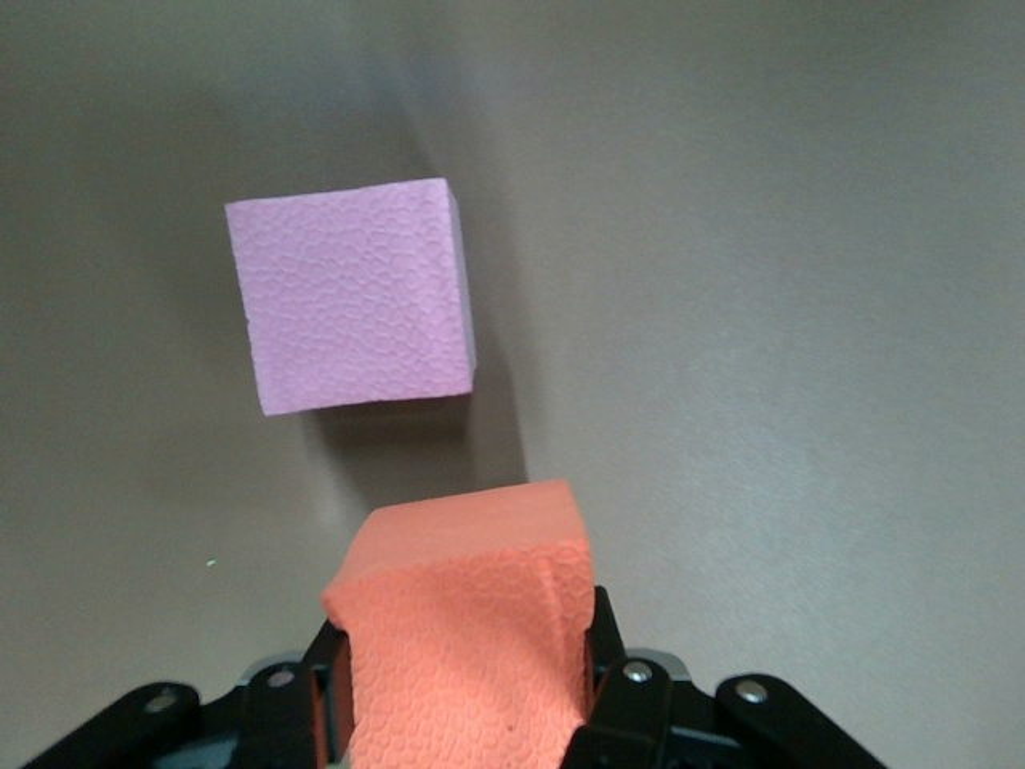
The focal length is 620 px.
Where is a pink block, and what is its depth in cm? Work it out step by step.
Location: (354, 273)
Endpoints: (340, 193), (364, 401)
Span in pixels = sqrt((364 - 340)^2 + (401 - 193)^2) = 209 px
True span ≈ 5.8 cm
Distance from the camera = focal length * true span / span in pixels = 620 * 5.8 / 209 = 17.2 cm
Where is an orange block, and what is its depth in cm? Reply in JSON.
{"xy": [460, 596], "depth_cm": 13.1}
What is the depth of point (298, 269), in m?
0.171
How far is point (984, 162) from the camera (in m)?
0.213
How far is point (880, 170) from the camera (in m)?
0.216
